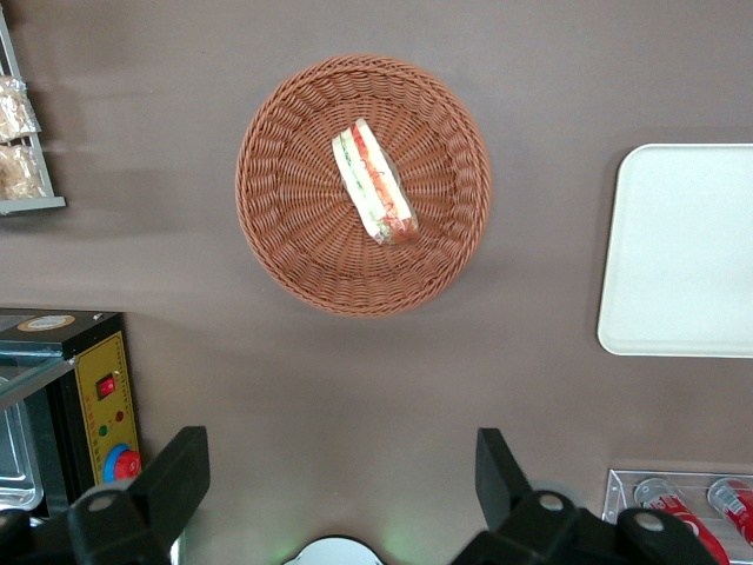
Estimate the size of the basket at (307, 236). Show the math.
Real span ≈ 29.1 cm
Opposite edges: (363, 55), (363, 316)
Span in pixels = 316 - 55 = 261 px
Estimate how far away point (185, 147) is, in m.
0.57
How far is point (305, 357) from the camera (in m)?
0.64
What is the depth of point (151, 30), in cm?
53.7
